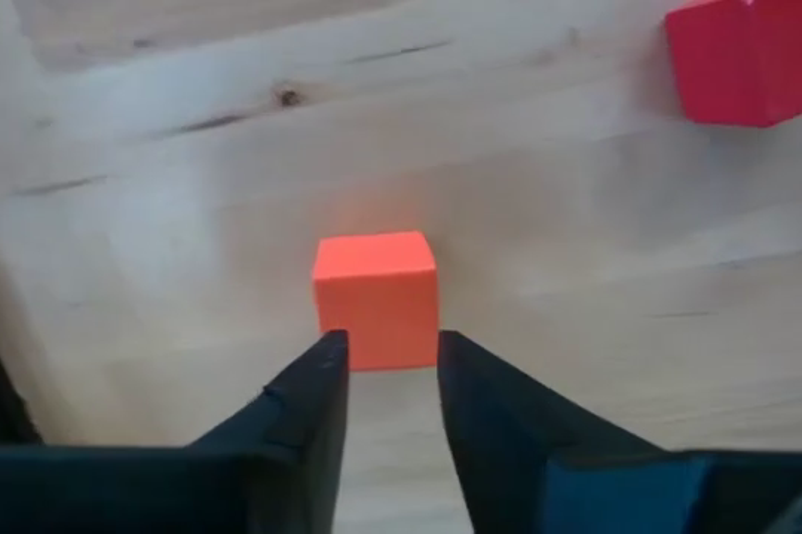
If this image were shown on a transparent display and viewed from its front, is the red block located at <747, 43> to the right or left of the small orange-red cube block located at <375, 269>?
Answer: Right.
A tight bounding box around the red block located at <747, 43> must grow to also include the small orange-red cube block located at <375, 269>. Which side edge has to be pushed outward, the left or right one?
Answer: Left.
